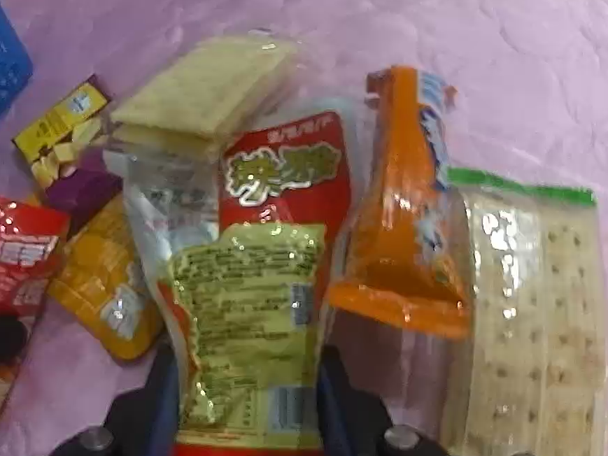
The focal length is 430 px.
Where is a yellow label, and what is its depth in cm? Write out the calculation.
Pixel: (243, 289)
Endpoints: (240, 446), (246, 224)
Apparent size = √((246 − 240)² + (446 − 224)²) = 222 px
Real size ≈ 6.8 cm
Depth = focal length × real size / apparent size = 430 × 6.8 / 222 = 13.2 cm
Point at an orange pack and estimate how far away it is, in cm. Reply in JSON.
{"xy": [403, 279], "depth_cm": 10.4}
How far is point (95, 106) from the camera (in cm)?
17.8
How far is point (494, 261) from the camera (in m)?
0.115
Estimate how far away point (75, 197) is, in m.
0.154
